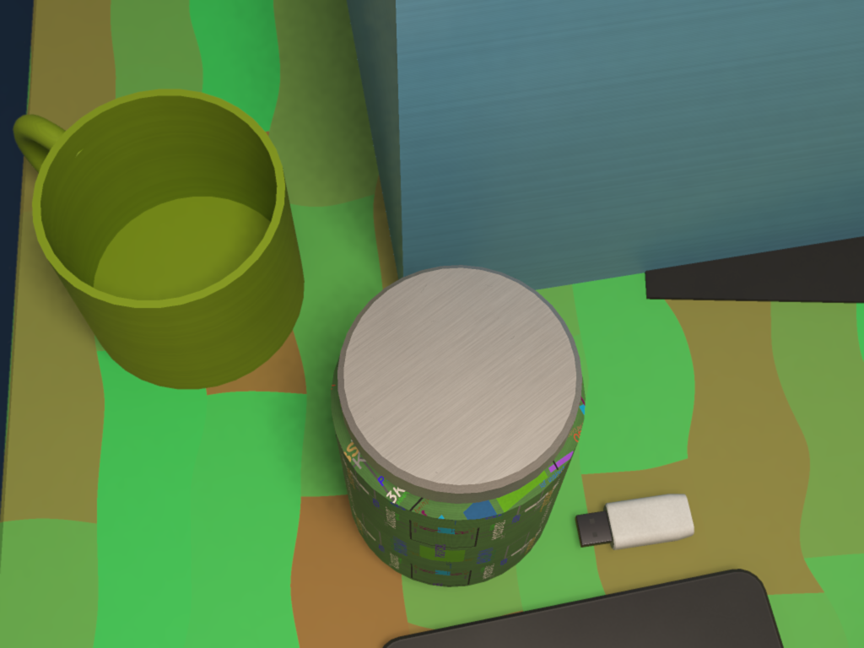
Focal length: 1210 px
When you look at this picture and think about how far things are from the camera, which would you say is nearer, the jar @ (456, 421) or the plug @ (637, 522)?
Answer: the jar
Say the depth of the mug @ (170, 233).
Answer: 51.9 centimeters
what depth is pixel (545, 287) at
Answer: 51.4 centimeters
How far from the camera would you say pixel (25, 229) is?
Answer: 52.4 centimeters
Pixel (51, 404) — depth?
Answer: 49.2 centimeters
Which object lies further away from the lens, pixel (795, 204) or pixel (747, 99)?
Answer: pixel (795, 204)
how far is the plug @ (637, 522) from the jar @ (456, 421) in real life
Answer: 13.7 centimeters
From the viewpoint of this shot, is pixel (126, 366) under 78 centimeters away?
Answer: yes
